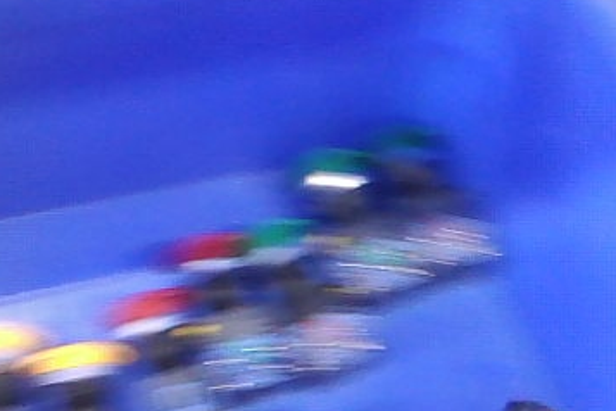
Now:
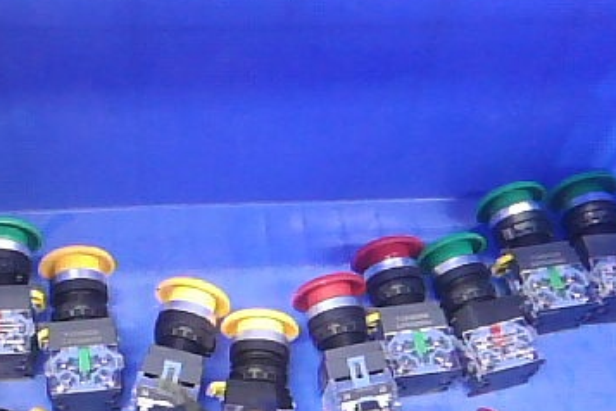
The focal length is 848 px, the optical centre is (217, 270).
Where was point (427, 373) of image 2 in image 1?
[265, 386]
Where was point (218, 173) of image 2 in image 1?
[13, 187]
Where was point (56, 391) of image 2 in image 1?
out of view
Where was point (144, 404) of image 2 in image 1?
out of view
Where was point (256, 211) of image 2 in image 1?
[68, 218]
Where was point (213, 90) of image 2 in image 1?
out of view
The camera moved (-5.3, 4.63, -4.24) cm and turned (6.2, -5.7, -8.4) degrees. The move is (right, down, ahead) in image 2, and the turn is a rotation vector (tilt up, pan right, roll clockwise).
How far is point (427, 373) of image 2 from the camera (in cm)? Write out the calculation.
In image 1: (265, 386)
Lens distortion: small
Corrected for the turn = (265, 386) rotated by (-6.2, 5.7, 8.4) degrees = (327, 495)
Disparity in y = 495 − 373 = 122 px
Pixels from centre = 495 − 270 = 225 px
Depth = (focal length × move down − pixels from centre × move ahead) / disparity = (848 × 4.63 − 225 × (-4.24)) / 122 = (3926.24 − (-954)) / 122 = 4880.24 / 122 = 40.0 cm
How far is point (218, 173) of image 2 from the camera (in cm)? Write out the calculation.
In image 1: (13, 187)
Lens distortion: small
Corrected for the turn = (13, 187) rotated by (-6.2, 5.7, 8.4) degrees = (108, 257)
Disparity in x = 108 − 218 = -110 px
Pixels from centre = 108 − 217 = -109 px
Depth = (focal length × move right − pixels from centre × move ahead) / disparity = (848 × (-5.3) − (-109) × (-4.24)) / (-110) = (-4494.4 − 462.16) / (-110) = -4956.56 / (-110) = 45.1 cm
